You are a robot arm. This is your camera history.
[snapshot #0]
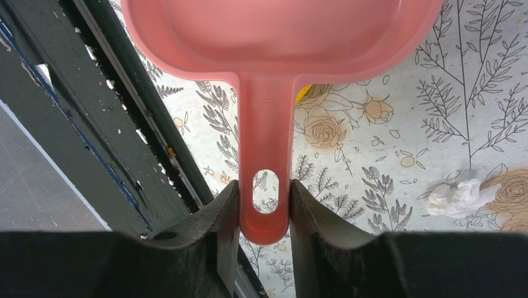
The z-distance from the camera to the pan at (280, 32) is five inches.
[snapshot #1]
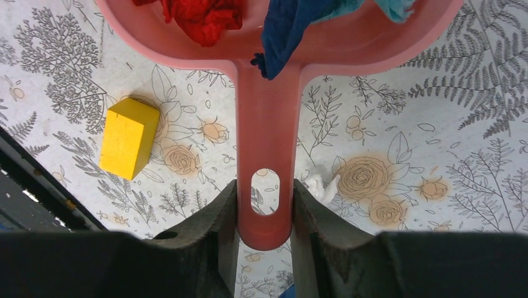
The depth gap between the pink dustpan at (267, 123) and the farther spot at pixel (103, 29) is three inches.
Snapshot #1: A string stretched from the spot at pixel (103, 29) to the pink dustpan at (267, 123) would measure six inches.
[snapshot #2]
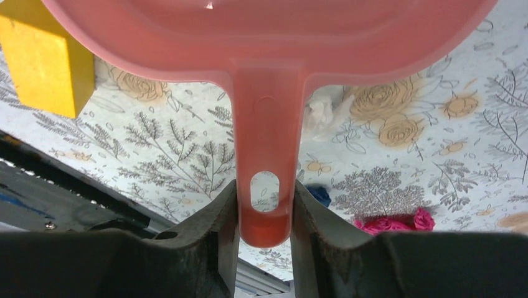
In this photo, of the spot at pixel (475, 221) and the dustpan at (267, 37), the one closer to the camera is the dustpan at (267, 37).
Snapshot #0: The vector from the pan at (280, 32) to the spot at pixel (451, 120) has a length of five inches.
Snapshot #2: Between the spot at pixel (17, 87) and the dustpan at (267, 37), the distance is five inches.
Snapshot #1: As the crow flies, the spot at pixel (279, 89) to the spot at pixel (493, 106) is six inches.
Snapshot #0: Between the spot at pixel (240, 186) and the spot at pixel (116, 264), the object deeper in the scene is the spot at pixel (240, 186).
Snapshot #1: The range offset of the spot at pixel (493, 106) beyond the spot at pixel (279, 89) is three inches.
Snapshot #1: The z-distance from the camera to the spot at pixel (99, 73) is seven inches.
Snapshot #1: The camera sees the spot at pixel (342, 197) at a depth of nine inches.
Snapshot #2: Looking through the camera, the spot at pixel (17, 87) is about five inches away.
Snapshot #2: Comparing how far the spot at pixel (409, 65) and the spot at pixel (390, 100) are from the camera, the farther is the spot at pixel (390, 100).
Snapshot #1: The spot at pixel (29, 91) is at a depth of eight inches.
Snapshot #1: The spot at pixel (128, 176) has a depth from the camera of eight inches.
